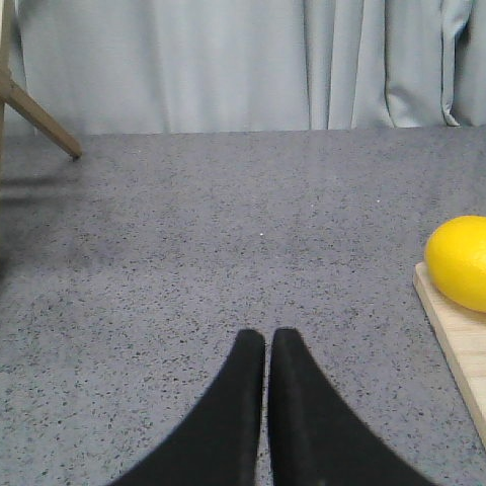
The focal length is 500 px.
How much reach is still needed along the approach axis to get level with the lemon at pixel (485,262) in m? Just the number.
0.203
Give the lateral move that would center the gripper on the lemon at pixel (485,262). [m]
0.146 right
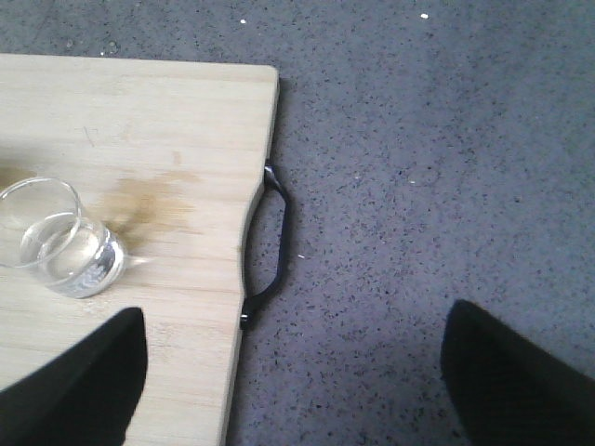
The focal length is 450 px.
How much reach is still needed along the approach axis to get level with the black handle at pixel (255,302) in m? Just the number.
0.131
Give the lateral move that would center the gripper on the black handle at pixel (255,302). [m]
0.025 left
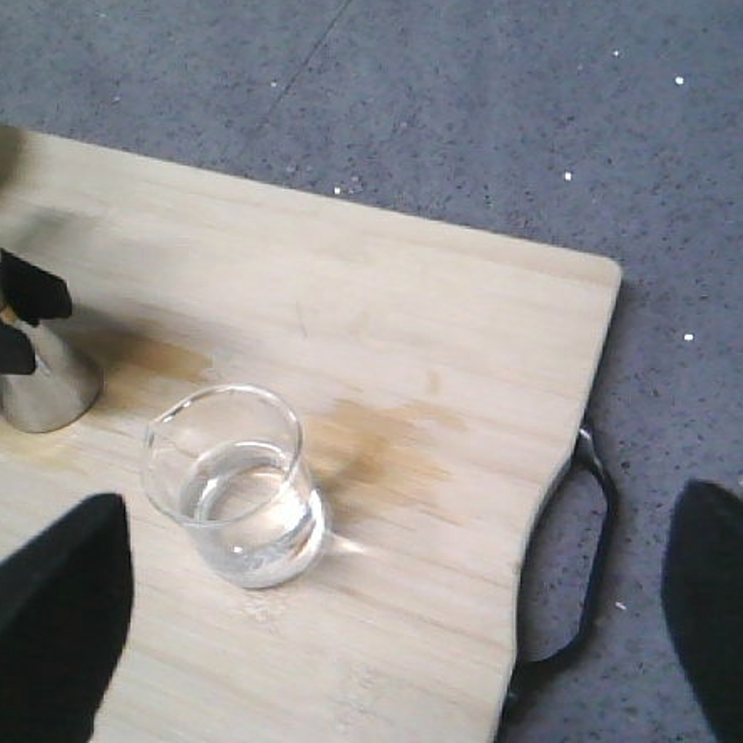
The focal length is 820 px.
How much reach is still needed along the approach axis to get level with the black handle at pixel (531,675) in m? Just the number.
0.108
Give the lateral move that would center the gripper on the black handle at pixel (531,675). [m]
0.040 right
